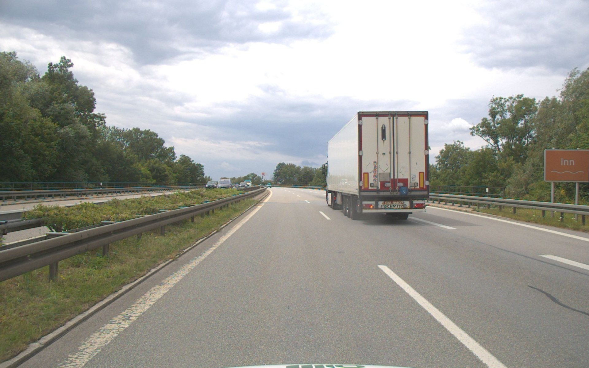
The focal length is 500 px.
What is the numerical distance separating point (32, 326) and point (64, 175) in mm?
53581

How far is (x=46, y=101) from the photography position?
53473 millimetres

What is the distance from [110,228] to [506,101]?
262 feet

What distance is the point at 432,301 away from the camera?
22.2 ft

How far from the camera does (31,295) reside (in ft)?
20.0

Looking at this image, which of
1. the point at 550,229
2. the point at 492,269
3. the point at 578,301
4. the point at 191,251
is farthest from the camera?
the point at 550,229

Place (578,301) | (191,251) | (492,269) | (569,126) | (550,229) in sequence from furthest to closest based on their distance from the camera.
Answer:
(569,126) > (550,229) > (191,251) > (492,269) > (578,301)

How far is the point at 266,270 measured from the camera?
30.3 ft

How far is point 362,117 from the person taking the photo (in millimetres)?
17281

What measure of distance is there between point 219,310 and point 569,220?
16.6 metres

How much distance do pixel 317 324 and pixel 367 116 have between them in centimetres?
1197

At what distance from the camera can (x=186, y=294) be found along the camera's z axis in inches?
283

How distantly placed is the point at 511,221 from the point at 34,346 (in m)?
19.9

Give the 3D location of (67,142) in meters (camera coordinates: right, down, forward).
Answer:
(-24.69, -3.91, 52.89)

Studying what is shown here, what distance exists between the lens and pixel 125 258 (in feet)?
29.6

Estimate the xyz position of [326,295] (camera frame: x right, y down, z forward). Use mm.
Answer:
(394, 1560, 7111)

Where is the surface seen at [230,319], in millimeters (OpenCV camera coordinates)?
(-813, 1550, 5837)

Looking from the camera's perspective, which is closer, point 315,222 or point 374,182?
point 374,182

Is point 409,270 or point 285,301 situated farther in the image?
point 409,270

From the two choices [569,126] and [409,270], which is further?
[569,126]

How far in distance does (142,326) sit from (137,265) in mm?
3235

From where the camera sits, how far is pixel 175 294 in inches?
281

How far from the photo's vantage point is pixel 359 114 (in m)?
17.4
